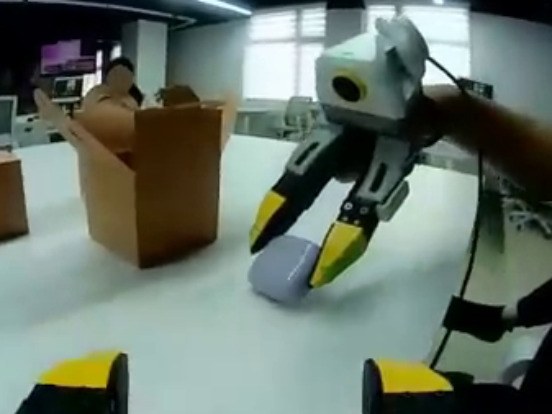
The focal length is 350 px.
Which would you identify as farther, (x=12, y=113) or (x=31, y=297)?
(x=12, y=113)

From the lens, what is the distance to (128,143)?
32.5 centimetres

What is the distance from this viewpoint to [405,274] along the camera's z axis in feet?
0.95

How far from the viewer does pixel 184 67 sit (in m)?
6.12

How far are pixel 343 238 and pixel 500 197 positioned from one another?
4.05 m

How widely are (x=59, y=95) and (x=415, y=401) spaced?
12.094 feet

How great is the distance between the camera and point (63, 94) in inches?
110.97

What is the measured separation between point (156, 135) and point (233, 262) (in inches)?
4.93

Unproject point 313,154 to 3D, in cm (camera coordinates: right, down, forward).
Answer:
(3.1, -4.2, 27.5)

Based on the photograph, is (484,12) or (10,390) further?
(484,12)

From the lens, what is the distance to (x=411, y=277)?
0.29 meters

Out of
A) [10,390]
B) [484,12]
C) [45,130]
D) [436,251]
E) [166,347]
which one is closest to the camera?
[10,390]

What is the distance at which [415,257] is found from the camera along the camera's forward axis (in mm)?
327

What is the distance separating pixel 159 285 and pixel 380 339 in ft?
0.53

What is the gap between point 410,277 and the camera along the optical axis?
0.29 metres

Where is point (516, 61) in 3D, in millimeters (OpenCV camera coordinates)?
(3102, -1784, 3308)

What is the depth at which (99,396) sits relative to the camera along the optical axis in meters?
0.07

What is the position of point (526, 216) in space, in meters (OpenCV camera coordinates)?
(2.516, 0.106, 2.794)

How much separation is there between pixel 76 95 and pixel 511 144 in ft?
11.69

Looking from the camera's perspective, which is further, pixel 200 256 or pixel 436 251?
pixel 436 251

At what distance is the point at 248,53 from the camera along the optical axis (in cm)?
542.6

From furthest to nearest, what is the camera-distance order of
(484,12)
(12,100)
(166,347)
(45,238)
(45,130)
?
(484,12) > (45,130) > (12,100) > (45,238) > (166,347)

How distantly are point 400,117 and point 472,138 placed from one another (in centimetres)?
10.9
